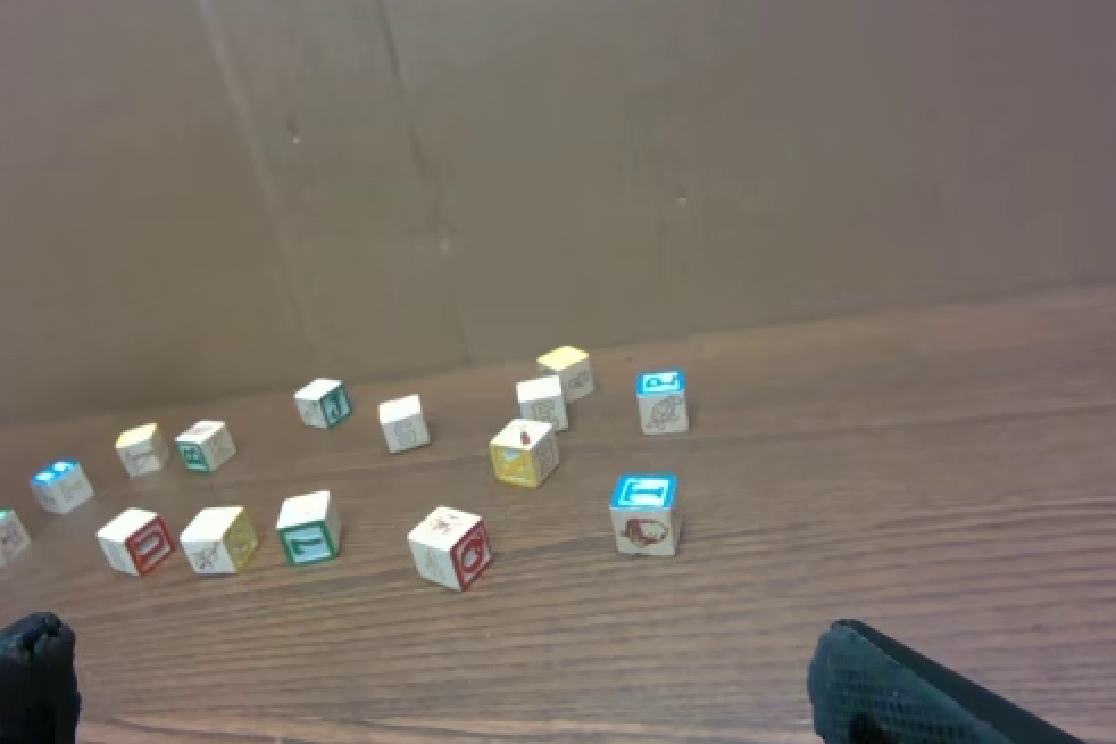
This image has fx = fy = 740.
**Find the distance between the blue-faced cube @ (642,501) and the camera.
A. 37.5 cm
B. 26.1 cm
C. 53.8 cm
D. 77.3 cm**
A.

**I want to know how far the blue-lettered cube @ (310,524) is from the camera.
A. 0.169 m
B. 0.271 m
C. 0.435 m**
C.

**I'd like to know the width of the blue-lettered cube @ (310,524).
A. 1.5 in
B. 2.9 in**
A.

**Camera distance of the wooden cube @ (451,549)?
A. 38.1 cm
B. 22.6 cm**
A.

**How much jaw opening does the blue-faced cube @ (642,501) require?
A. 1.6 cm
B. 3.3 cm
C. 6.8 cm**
B.

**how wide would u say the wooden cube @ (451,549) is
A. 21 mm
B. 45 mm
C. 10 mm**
B.

